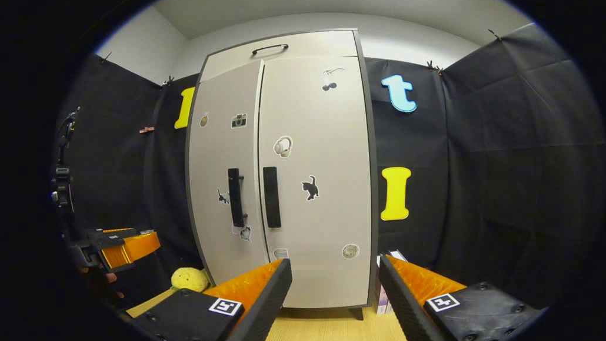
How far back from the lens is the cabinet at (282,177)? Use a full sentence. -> Relative to the camera, the cabinet at (282,177) sits at a depth of 42.0 cm.
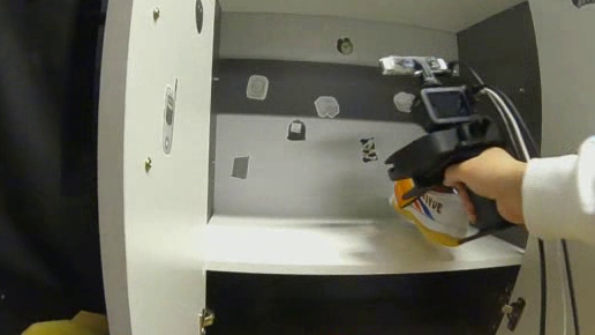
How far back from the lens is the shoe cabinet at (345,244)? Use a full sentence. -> Relative to the camera, the shoe cabinet at (345,244) sits at a depth of 52.1 cm.
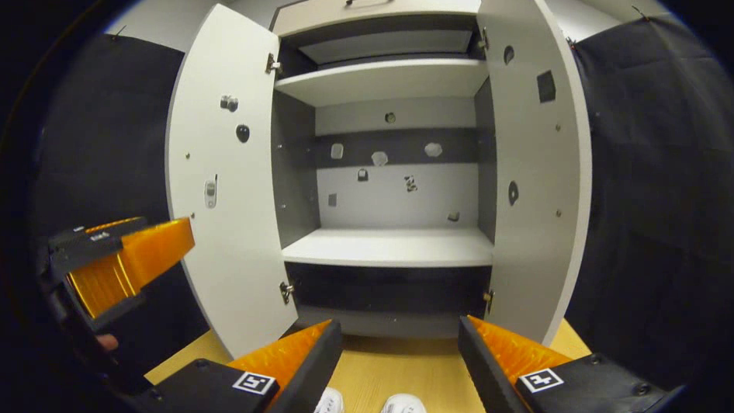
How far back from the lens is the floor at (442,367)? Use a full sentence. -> Relative to the camera, the floor at (442,367) sits at a depth of 47.2 cm.
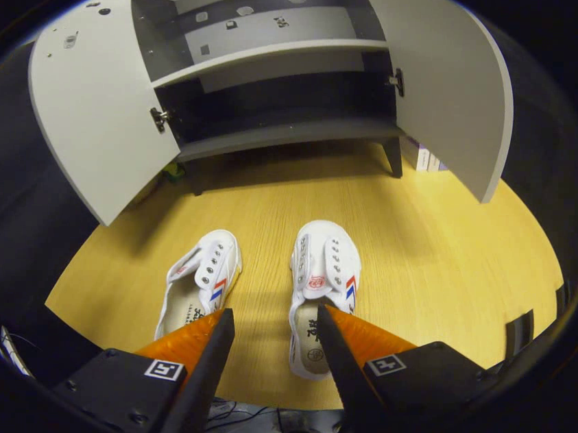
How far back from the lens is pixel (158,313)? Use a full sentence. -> Relative to the camera, pixel (158,313) sits at a depth of 26.8 cm.
